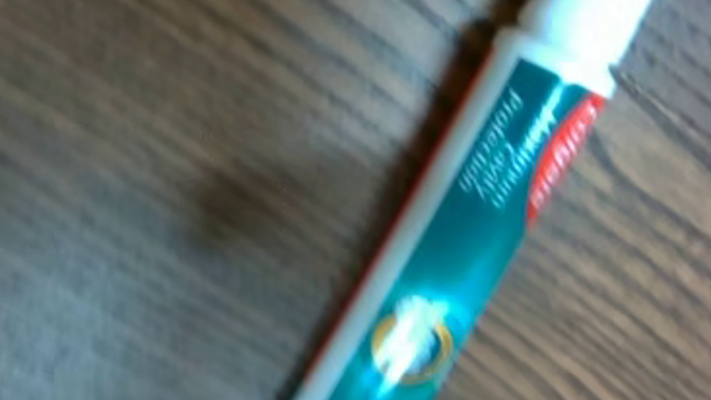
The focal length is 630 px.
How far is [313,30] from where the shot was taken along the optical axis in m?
0.12

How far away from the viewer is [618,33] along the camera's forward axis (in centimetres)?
10.5

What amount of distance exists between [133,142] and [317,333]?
0.06m

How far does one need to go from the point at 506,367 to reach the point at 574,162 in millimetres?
48

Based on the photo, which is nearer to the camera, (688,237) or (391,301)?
(391,301)

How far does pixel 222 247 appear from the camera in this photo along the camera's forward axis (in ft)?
0.41

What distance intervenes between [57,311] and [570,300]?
0.358 feet

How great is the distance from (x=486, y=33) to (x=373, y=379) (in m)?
0.07

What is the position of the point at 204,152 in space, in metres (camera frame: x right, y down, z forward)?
(-0.029, -0.009, 0.120)

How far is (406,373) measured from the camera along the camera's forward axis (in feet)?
0.40

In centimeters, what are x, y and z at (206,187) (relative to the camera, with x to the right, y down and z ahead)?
(-2.9, -0.2, 12.2)

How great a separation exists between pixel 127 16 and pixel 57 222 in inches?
1.68

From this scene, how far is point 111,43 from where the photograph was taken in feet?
0.37

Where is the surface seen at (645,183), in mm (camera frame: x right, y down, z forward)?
(59, -3, 133)

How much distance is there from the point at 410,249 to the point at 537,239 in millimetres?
33

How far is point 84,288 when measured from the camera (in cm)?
12.6

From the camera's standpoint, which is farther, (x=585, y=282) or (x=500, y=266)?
(x=585, y=282)

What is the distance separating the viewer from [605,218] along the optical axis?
0.13 metres

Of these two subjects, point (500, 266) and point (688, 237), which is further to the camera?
point (688, 237)

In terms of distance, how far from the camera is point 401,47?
4.68 inches

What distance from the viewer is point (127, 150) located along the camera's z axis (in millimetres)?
118
